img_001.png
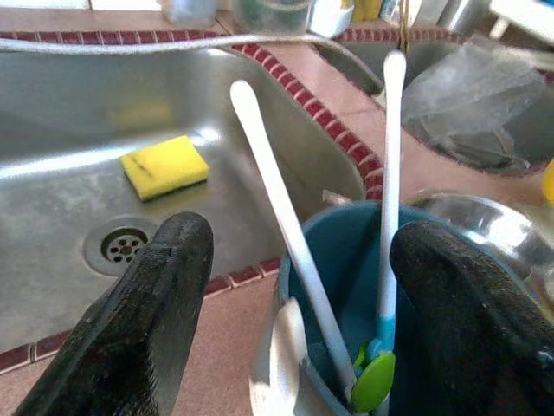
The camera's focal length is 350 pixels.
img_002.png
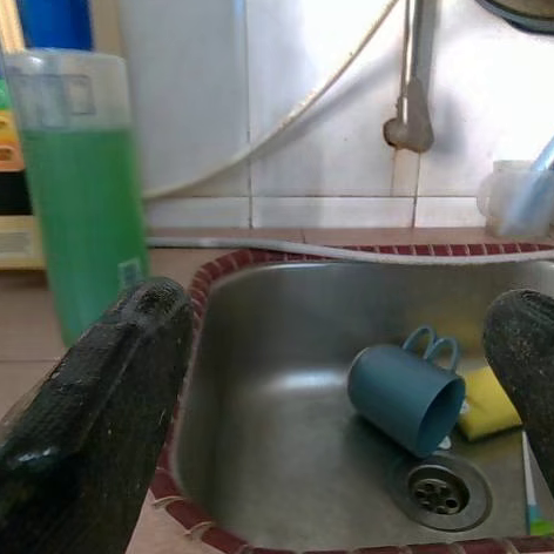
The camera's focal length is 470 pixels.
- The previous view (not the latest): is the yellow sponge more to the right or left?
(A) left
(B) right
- (A) left
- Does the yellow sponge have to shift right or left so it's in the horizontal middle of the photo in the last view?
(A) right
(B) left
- (B) left
